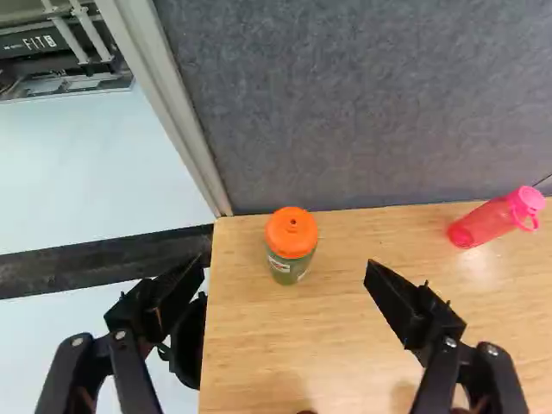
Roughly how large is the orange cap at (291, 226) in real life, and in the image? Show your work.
Physical size ≈ 6.5 cm
Edge pixels: (291, 207), (291, 258)
Size in pixels = 258 - 207 = 51 px
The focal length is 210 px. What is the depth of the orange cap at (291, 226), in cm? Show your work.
Depth = focal length × physical size / size in pixels = 210 × 6.5 / 51 = 26.8 cm
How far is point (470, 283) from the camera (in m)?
0.426
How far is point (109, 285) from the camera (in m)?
1.052
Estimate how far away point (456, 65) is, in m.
0.254
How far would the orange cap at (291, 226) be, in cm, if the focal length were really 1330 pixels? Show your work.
Depth = focal length × physical size / size in pixels = 1330 × 6.5 / 51 = 169.5 cm
